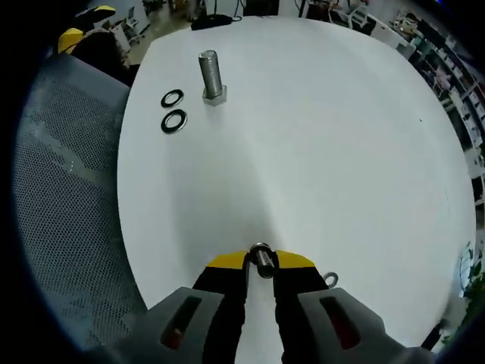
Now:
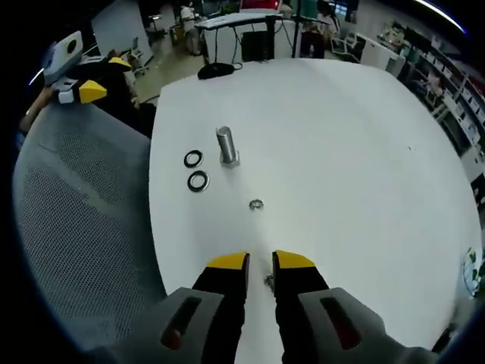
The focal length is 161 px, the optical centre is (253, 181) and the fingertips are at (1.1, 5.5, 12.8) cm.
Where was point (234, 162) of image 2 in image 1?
[219, 97]
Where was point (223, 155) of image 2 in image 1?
[207, 89]
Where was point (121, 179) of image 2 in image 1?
[98, 137]
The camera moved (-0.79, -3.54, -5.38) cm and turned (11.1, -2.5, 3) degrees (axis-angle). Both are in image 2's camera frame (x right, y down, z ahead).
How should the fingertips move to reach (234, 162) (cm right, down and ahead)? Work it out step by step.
Same point in image 1: (219, 97)
Lens distortion: too large to triangulate
Estimated depth ~ 24.5 cm
Right of the camera = (x - centre x) * depth / focal length = (234 - 253) * 24.5 / 161 = -2.9 cm
Down from the camera = (y - centre y) * depth / focal length = (162 - 181) * 24.5 / 161 = -2.9 cm
From the fingertips = (right, down, depth) - fingertips = (-2.9, -2.9, 24.5) - (1.1, 5.5, 12.8) = (-4.0, -8.4, 11.7) cm
If I closed now, would that point be between the fingertips? no
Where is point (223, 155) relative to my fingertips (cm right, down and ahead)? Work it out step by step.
Same point in image 1: (207, 89)
Lens distortion: too large to triangulate
Estimated depth ~ 23.3 cm
Right of the camera ~ -4.4 cm
Down from the camera ~ -4.0 cm
From the fingertips = (right, down, depth) - fingertips = (-4.4, -4.0, 23.3) - (1.1, 5.5, 12.8) = (-5.5, -9.5, 10.5) cm
If I closed now, would that point be between the fingertips? no
